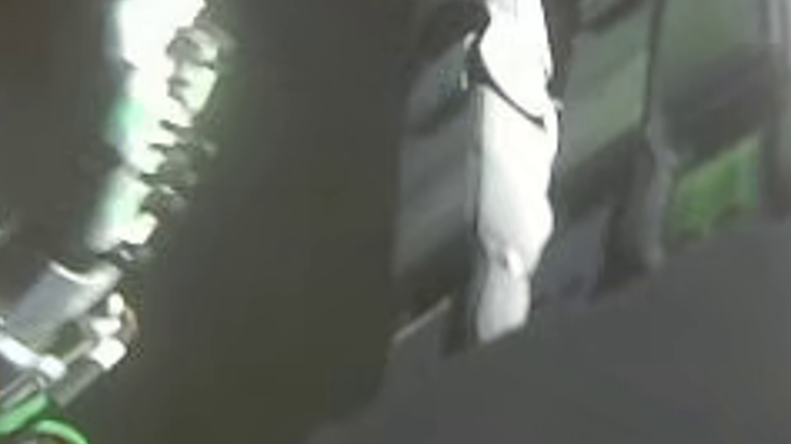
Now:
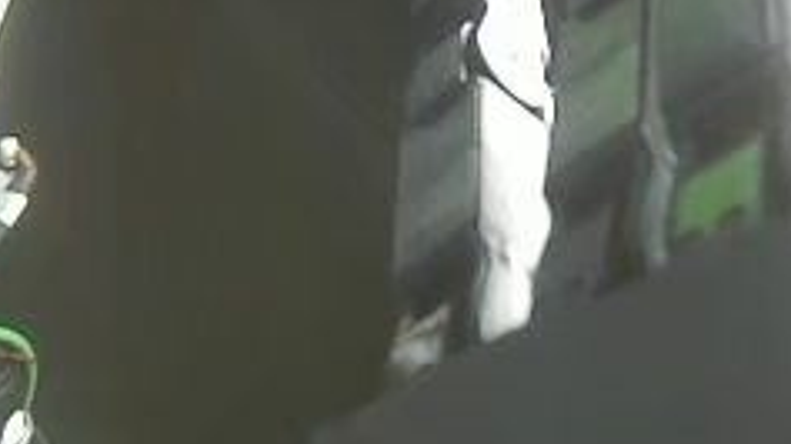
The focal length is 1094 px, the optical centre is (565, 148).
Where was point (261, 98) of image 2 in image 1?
[345, 137]
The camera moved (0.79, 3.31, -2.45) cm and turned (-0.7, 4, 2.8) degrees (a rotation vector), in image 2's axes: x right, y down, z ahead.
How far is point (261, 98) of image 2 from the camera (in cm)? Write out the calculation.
Match in image 1: (345, 137)
Lens distortion: small
Without the rotation = (345, 137) rotated by (0.7, -4, -2.8) degrees = (264, 136)
Disparity in y = 136 − 98 = 38 px
Pixels from centre = 136 − 148 = -12 px
Depth = (focal length × move down − pixels from centre × move ahead) ÷ disparity = (1094 × 3.31 − (-12) × (-2.45)) ÷ 38 = (3621.14 − 29.4) ÷ 38 = 3591.74 ÷ 38 = 94.5 cm
